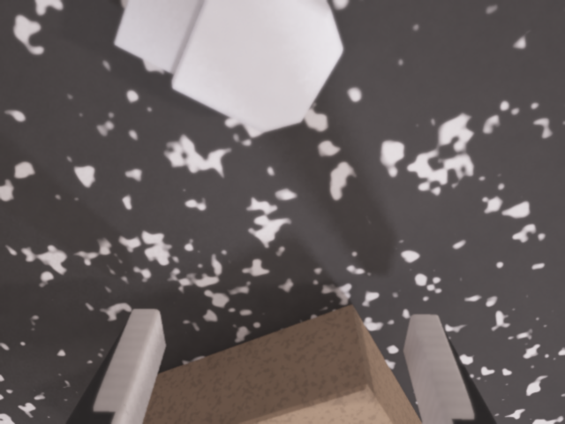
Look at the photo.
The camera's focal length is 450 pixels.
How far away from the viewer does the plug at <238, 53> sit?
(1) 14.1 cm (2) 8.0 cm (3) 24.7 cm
2

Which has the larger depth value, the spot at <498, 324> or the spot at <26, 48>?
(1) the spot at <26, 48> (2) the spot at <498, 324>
2

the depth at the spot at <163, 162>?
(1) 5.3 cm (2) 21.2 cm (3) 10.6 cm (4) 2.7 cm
3

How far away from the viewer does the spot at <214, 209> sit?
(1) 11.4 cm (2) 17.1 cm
1

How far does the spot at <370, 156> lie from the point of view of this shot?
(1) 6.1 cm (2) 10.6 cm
2

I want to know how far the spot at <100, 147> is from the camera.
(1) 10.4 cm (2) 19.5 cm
1

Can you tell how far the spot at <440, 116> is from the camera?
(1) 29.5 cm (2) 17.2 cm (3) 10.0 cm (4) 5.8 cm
3

